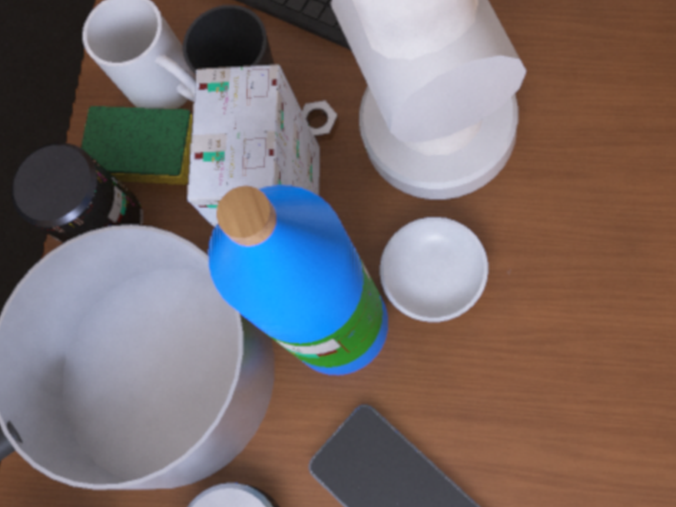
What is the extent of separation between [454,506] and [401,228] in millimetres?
233

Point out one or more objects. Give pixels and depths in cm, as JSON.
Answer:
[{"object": "nut", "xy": [321, 110], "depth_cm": 83.6}, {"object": "mug", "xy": [129, 37], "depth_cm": 85.8}, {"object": "sponge", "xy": [141, 142], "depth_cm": 83.7}, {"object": "phone", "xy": [401, 494], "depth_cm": 73.4}]

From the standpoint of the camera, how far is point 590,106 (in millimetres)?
805

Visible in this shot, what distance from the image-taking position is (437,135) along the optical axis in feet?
2.25

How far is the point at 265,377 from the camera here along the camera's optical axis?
0.76m

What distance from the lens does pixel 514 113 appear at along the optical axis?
780mm

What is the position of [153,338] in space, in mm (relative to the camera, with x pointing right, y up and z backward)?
(-162, -75, -810)

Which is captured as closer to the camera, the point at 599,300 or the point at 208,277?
the point at 599,300

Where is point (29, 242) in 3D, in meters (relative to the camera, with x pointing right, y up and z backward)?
(-0.491, 0.018, -1.464)

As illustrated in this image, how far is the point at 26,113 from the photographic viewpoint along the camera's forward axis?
1430mm

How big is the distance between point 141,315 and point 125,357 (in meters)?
0.04

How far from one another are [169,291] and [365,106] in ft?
0.79

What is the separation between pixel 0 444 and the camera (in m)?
0.69

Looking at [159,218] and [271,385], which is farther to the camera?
[159,218]

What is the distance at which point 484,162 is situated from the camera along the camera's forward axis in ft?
2.53

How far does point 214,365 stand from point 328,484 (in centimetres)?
14.3

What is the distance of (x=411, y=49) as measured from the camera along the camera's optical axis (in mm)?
596
